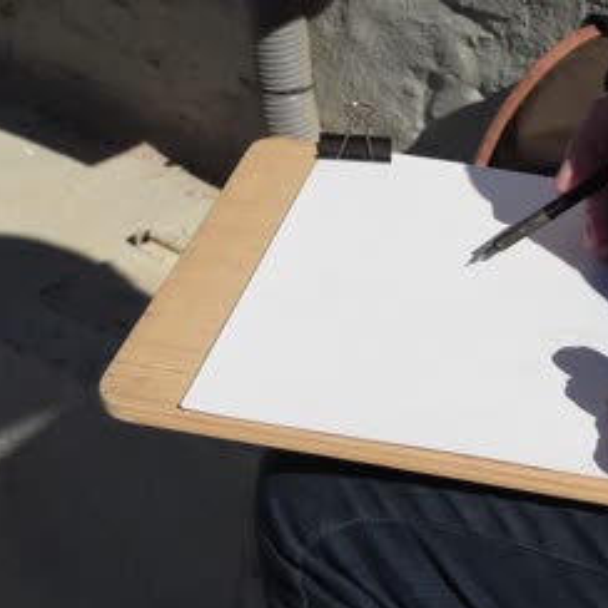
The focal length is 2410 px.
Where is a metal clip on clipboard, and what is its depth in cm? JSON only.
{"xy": [355, 138], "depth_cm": 135.6}
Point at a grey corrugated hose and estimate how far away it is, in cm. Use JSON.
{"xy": [287, 80], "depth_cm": 180.9}
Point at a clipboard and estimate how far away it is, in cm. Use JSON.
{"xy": [235, 265], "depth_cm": 125.0}
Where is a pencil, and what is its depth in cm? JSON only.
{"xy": [541, 218], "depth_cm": 128.0}
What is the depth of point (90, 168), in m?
1.997
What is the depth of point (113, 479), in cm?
181.2
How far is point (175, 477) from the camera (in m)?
1.758
